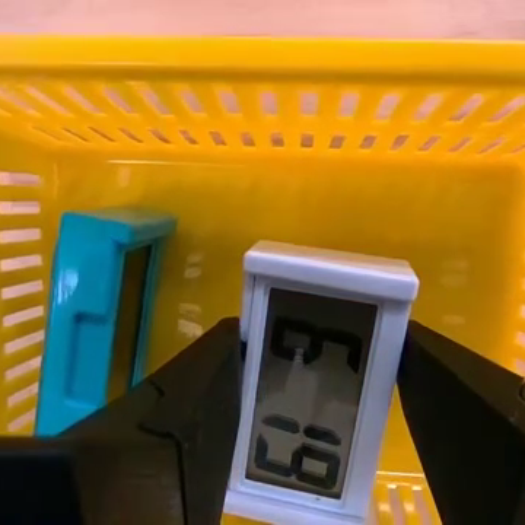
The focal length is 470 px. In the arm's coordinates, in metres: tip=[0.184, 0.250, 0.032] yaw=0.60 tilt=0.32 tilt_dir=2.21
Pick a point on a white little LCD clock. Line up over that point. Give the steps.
White little LCD clock: at (323, 384)
Spot straight below the gripper: (318, 349)
Gap right in the picture ≈ 0.000 m
Gap up in the picture ≈ -0.005 m
Picture right, in the arm's axes = (cos(yaw), sin(yaw)) = (cos(0.60), sin(0.60)) = (0.825, 0.565)
Picture up, in the arm's axes = (-sin(yaw), cos(yaw)) = (-0.565, 0.825)
Move = gap right × picture right + gap up × picture up = 0.000 × (0.825, 0.565) + (-0.005) × (-0.565, 0.825) = (0.003, -0.004) m
Target = tip + move = (0.184, 0.250) + (0.003, -0.004) = (0.187, 0.246) m
Length of the move = √(0.003² + (-0.004)²) = 0.005 m
Lined up before moving (within 0.02 m)? 0.005 < 0.02, so yes
